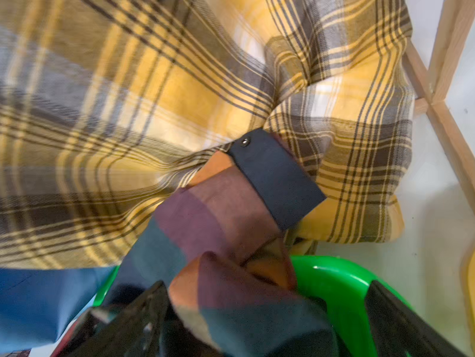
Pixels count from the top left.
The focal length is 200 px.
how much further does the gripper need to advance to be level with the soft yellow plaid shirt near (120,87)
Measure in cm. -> 10.2cm.
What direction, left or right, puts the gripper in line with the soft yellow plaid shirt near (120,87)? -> Left.
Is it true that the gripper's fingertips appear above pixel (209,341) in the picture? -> Yes.
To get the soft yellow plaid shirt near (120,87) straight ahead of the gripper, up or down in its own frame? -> Up.
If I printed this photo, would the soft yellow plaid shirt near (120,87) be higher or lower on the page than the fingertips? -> Higher.
